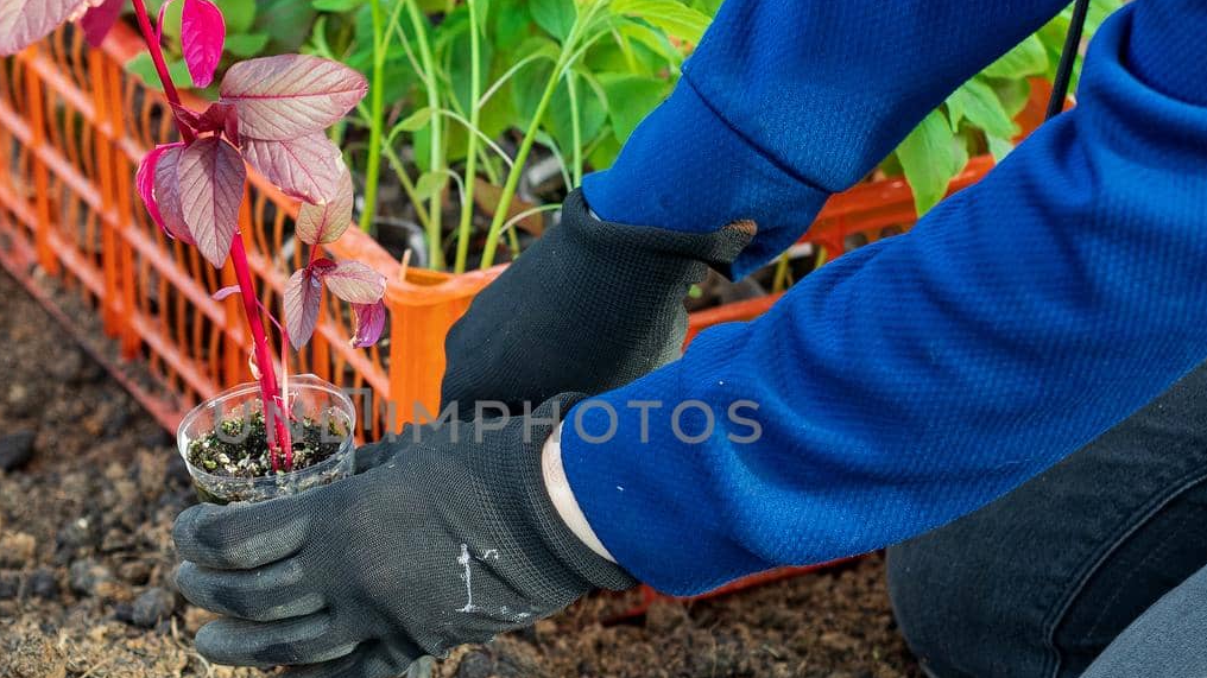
Judging by eye, the black gardening glove at (387,563) is 1.40 m from the camera.
The estimated width of the black gardening glove at (387,563) is 0.08 m.
Given the jacket cuff at (705,181) and the orange plastic crate, the farther one from the lens is the orange plastic crate.
The estimated length of the jacket cuff at (705,181) is 0.09 m.
